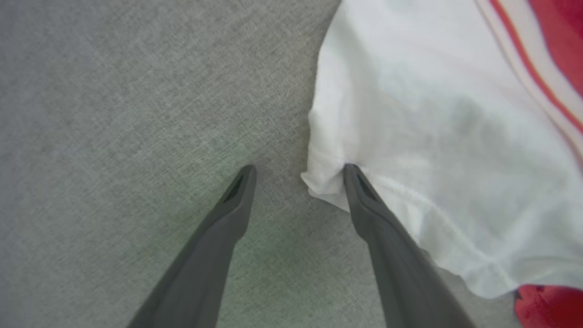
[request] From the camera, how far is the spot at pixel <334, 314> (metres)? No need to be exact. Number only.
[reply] 0.10
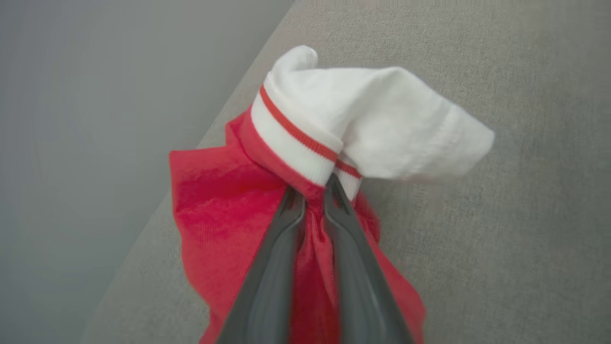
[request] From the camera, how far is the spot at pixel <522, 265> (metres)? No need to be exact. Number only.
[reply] 0.15
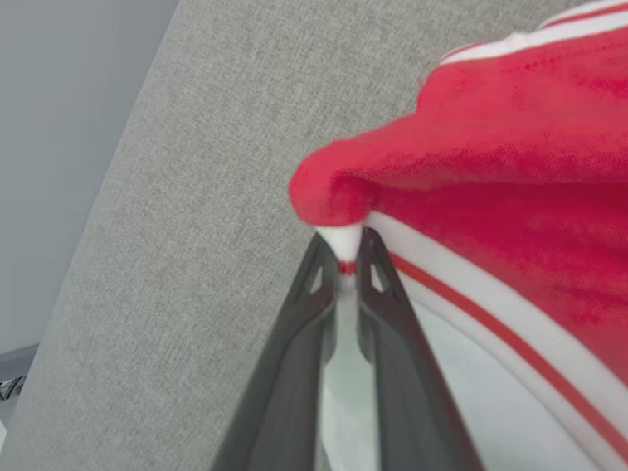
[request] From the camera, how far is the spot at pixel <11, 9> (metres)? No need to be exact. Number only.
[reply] 0.31
